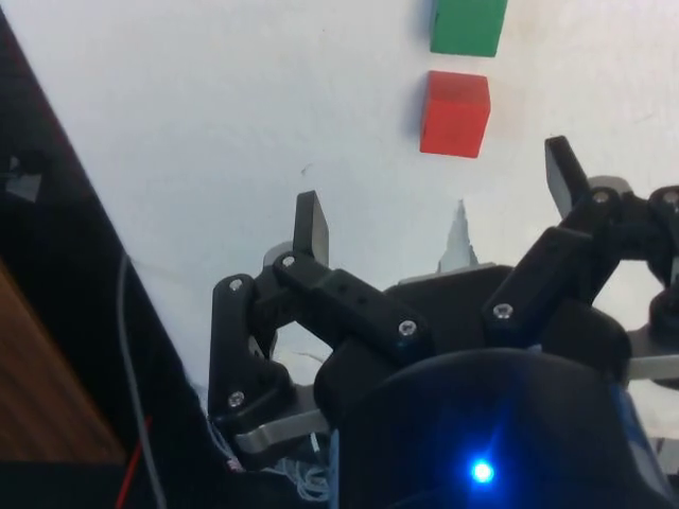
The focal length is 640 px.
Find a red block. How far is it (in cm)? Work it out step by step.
Pixel: (456, 115)
Edges: (451, 155), (460, 74)
Apparent size = sqrt((460 - 451)^2 + (155 - 74)^2) = 81 px
Physical size: about 6.7 cm
Depth = focal length * physical size / apparent size = 640 * 6.7 / 81 = 52.9 cm
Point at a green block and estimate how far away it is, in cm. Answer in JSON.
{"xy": [467, 27], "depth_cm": 45.9}
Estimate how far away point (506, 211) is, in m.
0.63
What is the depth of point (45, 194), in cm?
149.0
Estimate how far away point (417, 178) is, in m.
0.61
